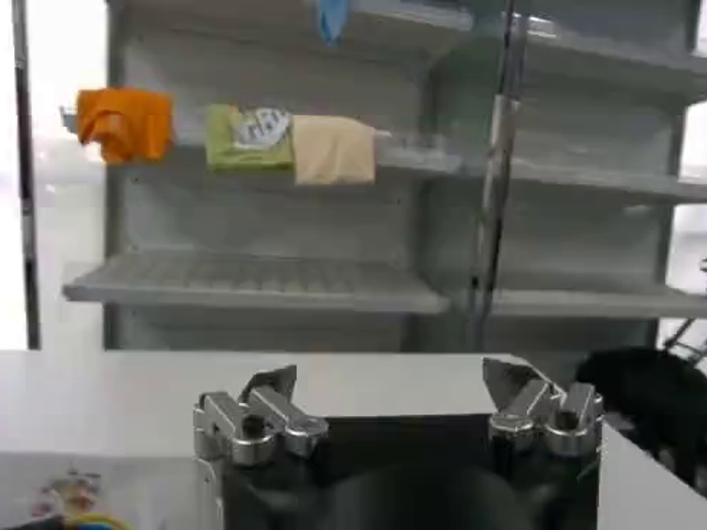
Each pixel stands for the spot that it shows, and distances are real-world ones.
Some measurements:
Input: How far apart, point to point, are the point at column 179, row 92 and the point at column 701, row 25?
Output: approx. 1.87 metres
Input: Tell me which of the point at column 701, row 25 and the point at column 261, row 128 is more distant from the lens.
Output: the point at column 701, row 25
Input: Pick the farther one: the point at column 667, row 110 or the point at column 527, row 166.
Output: the point at column 667, row 110
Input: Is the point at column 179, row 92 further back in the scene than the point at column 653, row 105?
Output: no
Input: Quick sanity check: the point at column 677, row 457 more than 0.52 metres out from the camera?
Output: yes
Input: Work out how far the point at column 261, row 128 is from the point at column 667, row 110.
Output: approx. 1.50 metres
